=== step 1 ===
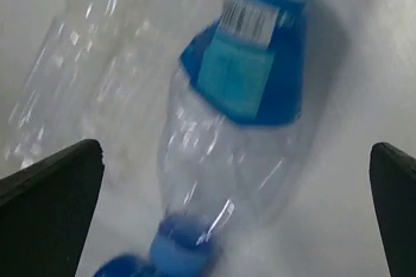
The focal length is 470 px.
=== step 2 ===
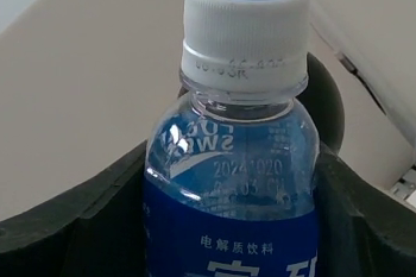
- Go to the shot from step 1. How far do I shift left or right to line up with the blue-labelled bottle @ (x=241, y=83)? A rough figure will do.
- 1 mm right
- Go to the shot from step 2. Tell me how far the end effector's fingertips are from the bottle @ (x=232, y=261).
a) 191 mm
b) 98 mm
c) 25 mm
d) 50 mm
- d)
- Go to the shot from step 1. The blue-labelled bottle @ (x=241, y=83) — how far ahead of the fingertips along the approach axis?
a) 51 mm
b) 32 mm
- a)
